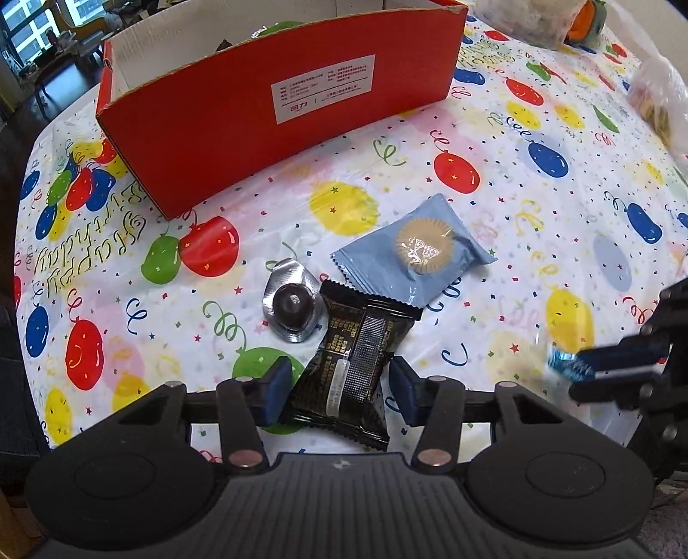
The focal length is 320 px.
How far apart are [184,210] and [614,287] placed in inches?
13.55

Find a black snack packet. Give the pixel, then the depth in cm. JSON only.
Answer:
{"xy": [348, 365], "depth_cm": 14.8}

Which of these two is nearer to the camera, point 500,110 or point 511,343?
point 511,343

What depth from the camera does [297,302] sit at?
179 millimetres

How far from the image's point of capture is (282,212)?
0.215m

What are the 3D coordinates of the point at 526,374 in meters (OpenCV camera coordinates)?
(0.114, 0.054, 0.170)

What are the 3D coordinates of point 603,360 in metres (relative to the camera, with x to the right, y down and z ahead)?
(0.143, 0.040, 0.128)

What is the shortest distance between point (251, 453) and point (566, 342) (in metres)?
0.206

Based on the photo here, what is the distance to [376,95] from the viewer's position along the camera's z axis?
22.6 cm

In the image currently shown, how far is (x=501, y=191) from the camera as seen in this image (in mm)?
224

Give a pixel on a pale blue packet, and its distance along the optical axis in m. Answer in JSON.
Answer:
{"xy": [413, 253], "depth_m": 0.185}

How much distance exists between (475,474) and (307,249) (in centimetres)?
17.2

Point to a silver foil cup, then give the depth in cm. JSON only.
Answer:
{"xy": [292, 305], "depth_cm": 17.9}

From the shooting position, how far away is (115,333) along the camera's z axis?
0.181m

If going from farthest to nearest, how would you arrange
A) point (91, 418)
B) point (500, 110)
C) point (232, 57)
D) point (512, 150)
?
point (500, 110) → point (512, 150) → point (91, 418) → point (232, 57)

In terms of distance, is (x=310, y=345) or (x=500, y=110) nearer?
(x=310, y=345)

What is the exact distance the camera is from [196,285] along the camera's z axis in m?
0.194

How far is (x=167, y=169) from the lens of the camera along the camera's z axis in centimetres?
17.8

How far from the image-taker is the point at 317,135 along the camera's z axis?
0.764 ft

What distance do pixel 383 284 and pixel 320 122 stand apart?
0.134 m

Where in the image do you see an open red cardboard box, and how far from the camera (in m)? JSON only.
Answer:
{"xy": [266, 120], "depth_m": 0.192}
